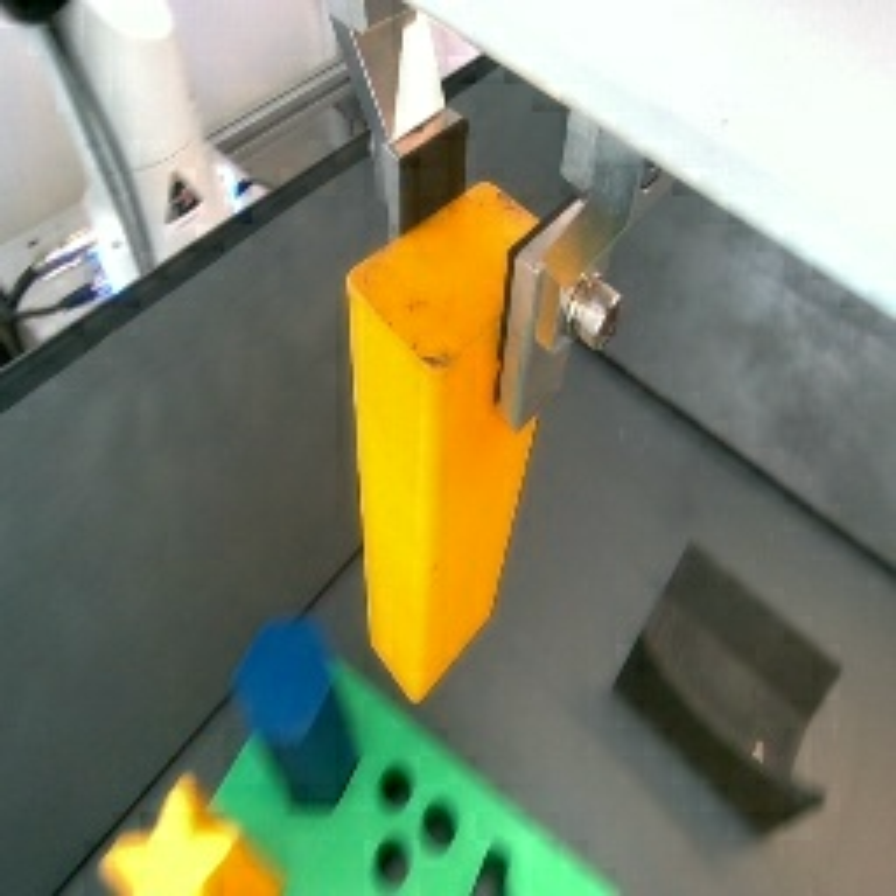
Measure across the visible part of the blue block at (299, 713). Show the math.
Actual size ≈ 4.1 cm
Edge pixels: (252, 727), (336, 703)
Size in the image = √((336 − 252)² + (727 − 703)²) = 87 px
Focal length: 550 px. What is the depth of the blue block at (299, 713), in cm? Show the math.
Distance from the camera = focal length × actual size ÷ size in the image = 550 × 4.1 ÷ 87 = 25.9 cm
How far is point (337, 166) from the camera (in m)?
0.461
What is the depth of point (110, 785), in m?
0.367
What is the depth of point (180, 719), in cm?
39.2
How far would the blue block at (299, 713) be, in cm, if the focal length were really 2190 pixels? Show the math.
Distance from the camera = focal length × actual size ÷ size in the image = 2190 × 4.1 ÷ 87 = 103.2 cm
